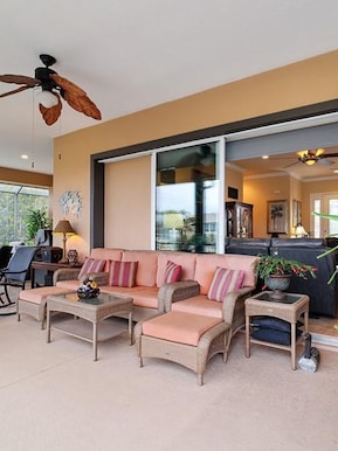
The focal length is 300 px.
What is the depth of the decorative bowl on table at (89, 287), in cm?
321.9
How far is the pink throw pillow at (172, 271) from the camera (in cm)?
370.2
